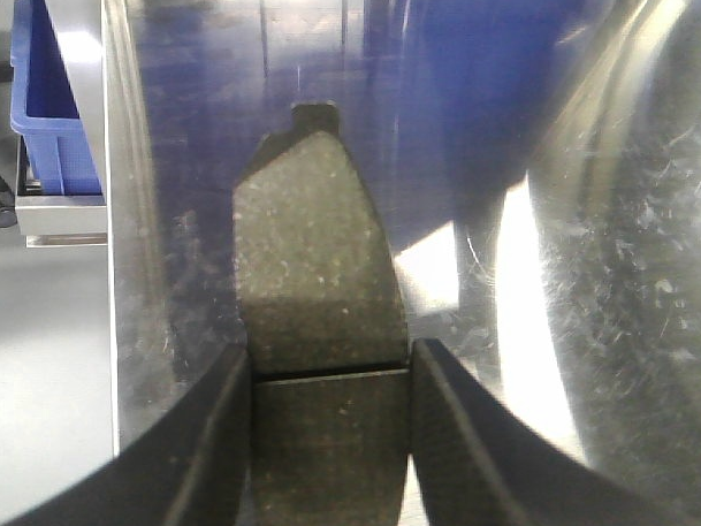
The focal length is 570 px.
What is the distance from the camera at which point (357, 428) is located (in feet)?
0.41

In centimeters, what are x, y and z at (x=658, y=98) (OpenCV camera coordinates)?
(25.0, -13.4, 46.8)

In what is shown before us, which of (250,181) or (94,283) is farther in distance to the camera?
(94,283)

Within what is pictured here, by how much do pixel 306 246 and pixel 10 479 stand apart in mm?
1027

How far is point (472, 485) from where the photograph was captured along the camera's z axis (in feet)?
0.25

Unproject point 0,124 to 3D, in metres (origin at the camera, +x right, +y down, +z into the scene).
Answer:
(-0.792, -0.313, 1.260)

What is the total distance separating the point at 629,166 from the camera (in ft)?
1.37

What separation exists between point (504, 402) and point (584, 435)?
0.04 m

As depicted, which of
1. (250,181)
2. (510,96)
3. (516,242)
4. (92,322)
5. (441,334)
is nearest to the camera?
(250,181)

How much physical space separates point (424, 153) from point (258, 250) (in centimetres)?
28.0

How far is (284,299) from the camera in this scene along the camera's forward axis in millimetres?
124

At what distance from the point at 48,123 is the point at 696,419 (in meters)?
0.71

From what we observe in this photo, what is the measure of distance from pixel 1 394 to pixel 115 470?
3.582 ft

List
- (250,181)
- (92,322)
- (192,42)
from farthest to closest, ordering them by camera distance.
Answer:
(92,322)
(192,42)
(250,181)

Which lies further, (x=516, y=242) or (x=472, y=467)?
(x=516, y=242)

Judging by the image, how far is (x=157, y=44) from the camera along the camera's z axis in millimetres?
389

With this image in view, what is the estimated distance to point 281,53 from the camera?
1.342 feet

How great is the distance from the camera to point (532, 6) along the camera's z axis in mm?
512

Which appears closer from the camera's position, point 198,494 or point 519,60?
point 198,494

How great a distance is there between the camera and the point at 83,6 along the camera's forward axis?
1.513 feet

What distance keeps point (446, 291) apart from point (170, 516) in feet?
0.93

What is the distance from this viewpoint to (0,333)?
1028 millimetres

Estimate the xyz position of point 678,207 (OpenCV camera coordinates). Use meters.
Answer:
(0.229, -0.039, 0.406)
